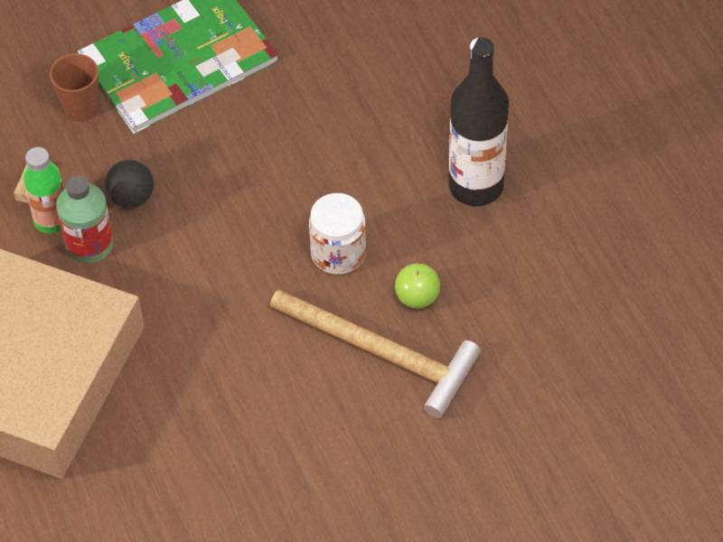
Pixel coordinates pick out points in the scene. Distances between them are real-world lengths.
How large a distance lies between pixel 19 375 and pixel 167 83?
0.542 meters

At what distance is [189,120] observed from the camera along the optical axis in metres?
3.221

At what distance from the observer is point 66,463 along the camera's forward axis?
2.907m

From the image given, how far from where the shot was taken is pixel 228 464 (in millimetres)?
2919

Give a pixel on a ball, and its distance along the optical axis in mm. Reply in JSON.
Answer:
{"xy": [129, 183], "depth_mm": 3089}

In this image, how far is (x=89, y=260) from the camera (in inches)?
121.53

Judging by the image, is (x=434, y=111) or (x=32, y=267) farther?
(x=434, y=111)

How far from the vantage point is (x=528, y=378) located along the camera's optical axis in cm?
298.1

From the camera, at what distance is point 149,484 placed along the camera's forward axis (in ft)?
9.532

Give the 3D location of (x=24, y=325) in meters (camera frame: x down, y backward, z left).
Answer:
(0.070, -2.948, 0.434)

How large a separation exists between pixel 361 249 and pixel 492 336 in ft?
0.692

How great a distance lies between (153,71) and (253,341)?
0.468m

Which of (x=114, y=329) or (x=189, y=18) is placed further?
(x=189, y=18)

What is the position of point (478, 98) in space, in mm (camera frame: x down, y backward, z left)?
(-222, -2955, -151)

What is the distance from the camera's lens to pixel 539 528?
9.390ft

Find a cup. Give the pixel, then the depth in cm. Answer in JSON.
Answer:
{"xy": [76, 85], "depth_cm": 322.9}

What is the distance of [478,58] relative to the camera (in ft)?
9.509

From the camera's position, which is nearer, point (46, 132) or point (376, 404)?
point (376, 404)

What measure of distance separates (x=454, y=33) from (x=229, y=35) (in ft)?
1.063
